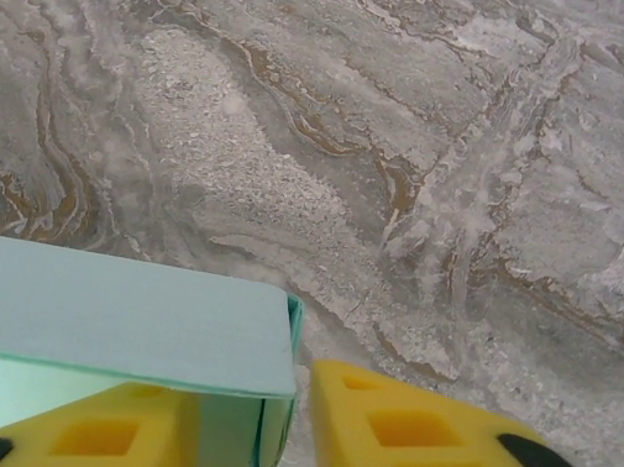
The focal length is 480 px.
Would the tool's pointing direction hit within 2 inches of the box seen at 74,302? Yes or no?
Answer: yes
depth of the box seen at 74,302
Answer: 3.6 inches
